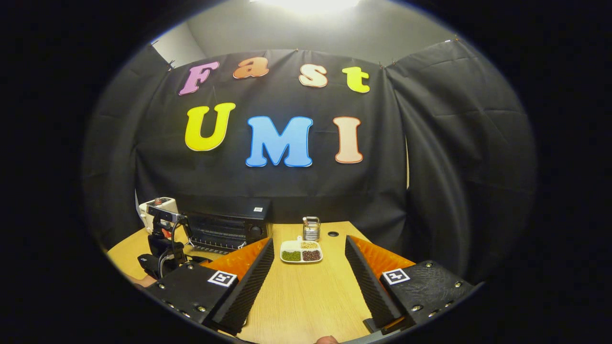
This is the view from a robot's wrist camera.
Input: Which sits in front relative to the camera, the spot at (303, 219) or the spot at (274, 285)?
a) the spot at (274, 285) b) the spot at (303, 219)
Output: a) the spot at (274, 285)
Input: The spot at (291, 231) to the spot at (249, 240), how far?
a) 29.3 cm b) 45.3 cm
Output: a) 29.3 cm
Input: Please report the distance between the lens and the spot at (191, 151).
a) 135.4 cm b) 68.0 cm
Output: b) 68.0 cm
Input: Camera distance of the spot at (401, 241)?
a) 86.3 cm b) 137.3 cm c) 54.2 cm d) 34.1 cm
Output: a) 86.3 cm
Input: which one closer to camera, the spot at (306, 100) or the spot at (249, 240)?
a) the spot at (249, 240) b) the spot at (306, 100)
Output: a) the spot at (249, 240)
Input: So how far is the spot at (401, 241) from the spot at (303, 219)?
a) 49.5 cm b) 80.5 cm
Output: b) 80.5 cm
